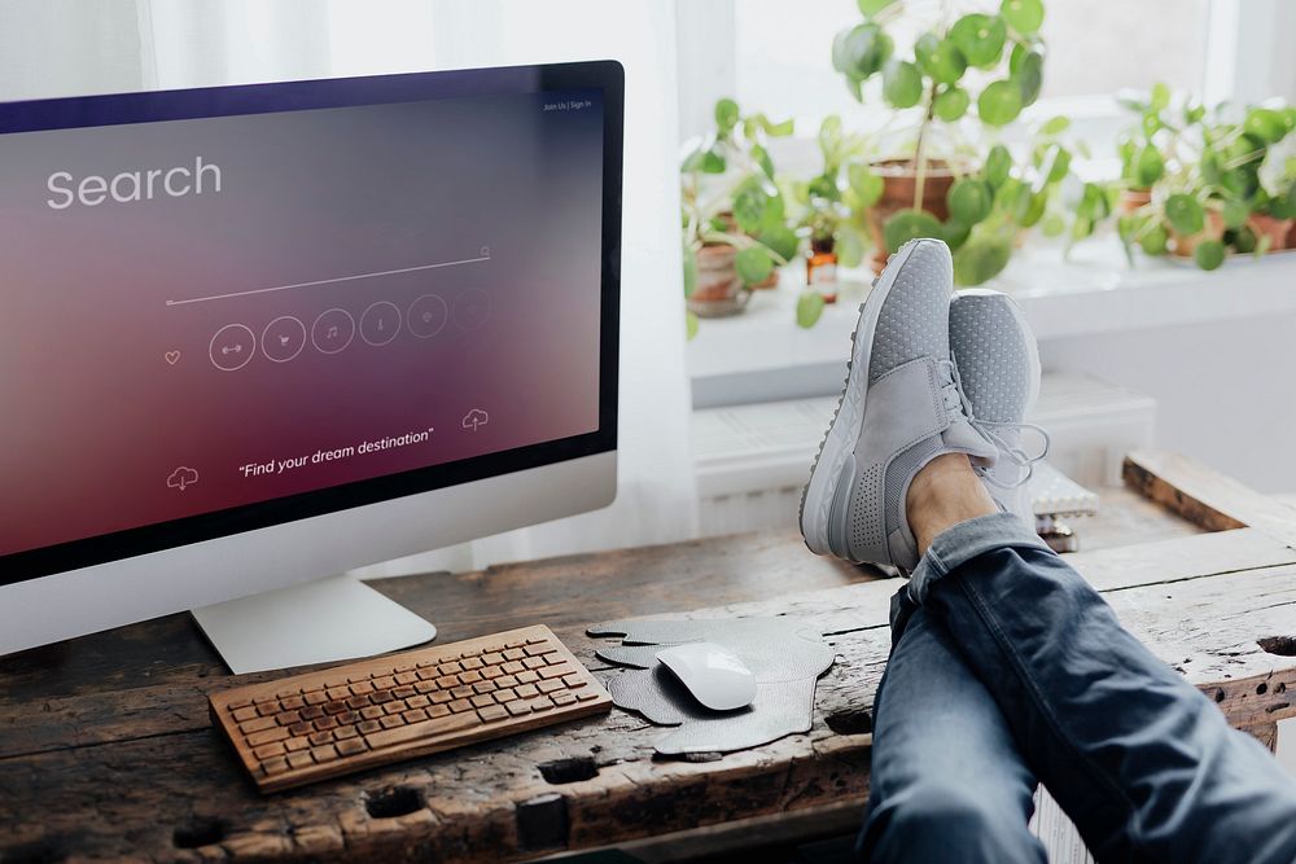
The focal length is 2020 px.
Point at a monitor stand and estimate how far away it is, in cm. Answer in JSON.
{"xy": [309, 626], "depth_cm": 163.7}
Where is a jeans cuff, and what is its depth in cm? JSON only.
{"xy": [970, 547], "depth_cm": 154.1}
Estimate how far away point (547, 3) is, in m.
1.772
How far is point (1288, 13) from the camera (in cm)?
232.0
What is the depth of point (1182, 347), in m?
2.302
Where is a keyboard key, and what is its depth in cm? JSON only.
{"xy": [423, 729], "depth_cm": 146.6}
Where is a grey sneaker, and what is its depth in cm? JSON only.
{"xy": [892, 415], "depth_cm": 170.8}
